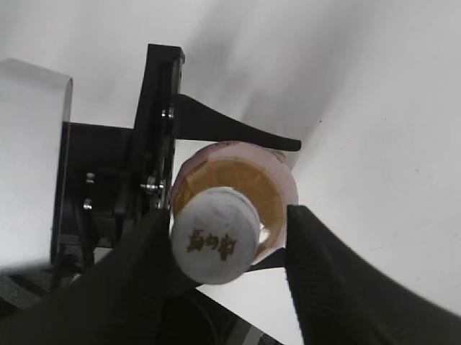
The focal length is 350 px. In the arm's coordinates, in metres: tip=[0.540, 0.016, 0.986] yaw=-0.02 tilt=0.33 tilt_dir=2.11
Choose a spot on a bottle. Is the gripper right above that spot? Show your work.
Bottle: at (233, 192)
Spot straight below the gripper: (228, 233)
Gap right in the image: about 0.000 m
Gap up in the image: about 0.011 m
Image right, in the arm's axes = (cos(yaw), sin(yaw)) = (cos(-0.02), sin(-0.02)) = (1.000, -0.020)
Image up, in the arm's axes = (-sin(yaw), cos(yaw)) = (0.020, 1.000)
Move = gap right * image right + gap up * image up = 0.000 * (1.000, -0.020) + 0.011 * (0.020, 1.000) = (0.000, 0.011) m
Goal = tip + move = (0.540, 0.016) + (0.000, 0.011) = (0.540, 0.027) m
Distance to move = sqrt(0.000^2 + 0.011^2) = 0.011 m
Lined up (within 0.02 m)? 0.011 < 0.02, so yes
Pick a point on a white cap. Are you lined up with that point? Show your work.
White cap: at (215, 233)
Spot straight below the gripper: (228, 233)
Gap right in the image: about -0.004 m
Gap up in the image: about 0.001 m
Image right, in the arm's axes = (cos(yaw), sin(yaw)) = (cos(-0.02), sin(-0.02)) = (1.000, -0.020)
Image up, in the arm's axes = (-sin(yaw), cos(yaw)) = (0.020, 1.000)
Move = gap right * image right + gap up * image up = -0.004 * (1.000, -0.020) + 0.001 * (0.020, 1.000) = (-0.004, 0.001) m
Goal = tip + move = (0.540, 0.016) + (-0.004, 0.001) = (0.536, 0.017) m
Distance to move = sqrt((-0.004)^2 + 0.001^2) = 0.004 m
Lined up (within 0.02 m)? 0.004 < 0.02, so yes
